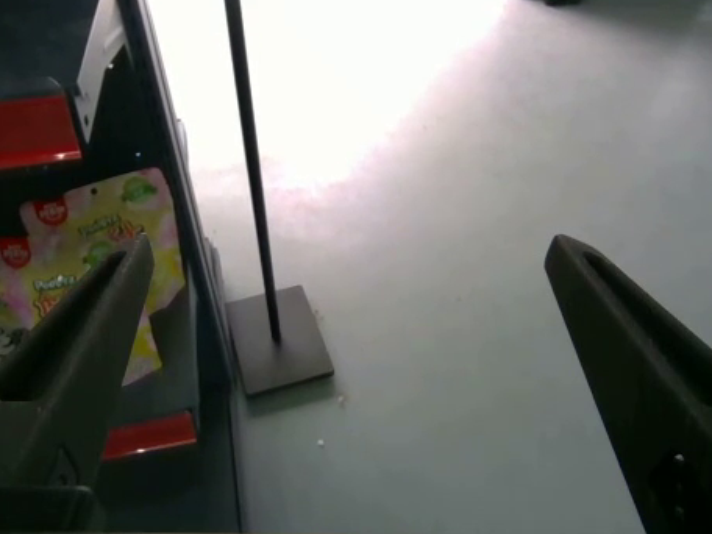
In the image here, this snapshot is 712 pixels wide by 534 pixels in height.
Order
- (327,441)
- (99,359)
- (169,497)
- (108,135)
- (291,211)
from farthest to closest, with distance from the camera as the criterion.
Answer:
(291,211)
(327,441)
(169,497)
(108,135)
(99,359)

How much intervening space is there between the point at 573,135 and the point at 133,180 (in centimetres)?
191.3

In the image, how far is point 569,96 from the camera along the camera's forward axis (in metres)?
2.279

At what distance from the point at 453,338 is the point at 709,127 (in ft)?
5.274

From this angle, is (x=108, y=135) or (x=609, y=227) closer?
(x=108, y=135)

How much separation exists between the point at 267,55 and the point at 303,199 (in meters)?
0.948

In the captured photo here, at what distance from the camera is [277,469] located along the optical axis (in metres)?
1.149

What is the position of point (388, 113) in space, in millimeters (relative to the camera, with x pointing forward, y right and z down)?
(2072, 121, -611)

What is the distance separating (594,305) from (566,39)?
2.883 m

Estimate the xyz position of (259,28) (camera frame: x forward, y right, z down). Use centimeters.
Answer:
(243.8, -46.5, -114.3)

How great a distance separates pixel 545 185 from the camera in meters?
1.904

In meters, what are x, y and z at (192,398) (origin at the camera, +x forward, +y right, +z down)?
(0.623, -0.204, 0.165)

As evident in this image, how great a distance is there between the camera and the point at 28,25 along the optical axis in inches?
14.61

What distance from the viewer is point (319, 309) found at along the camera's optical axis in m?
1.448

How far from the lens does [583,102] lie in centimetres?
226.4

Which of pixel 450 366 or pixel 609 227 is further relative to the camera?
pixel 609 227

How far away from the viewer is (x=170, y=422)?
0.604 metres

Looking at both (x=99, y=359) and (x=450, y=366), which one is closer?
(x=99, y=359)

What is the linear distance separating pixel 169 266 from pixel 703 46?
9.685ft

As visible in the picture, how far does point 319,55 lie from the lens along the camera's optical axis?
2.318m

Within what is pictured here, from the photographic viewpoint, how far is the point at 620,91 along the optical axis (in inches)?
92.35

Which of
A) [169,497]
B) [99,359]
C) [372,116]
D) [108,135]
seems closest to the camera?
[99,359]

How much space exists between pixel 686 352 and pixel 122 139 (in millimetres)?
688
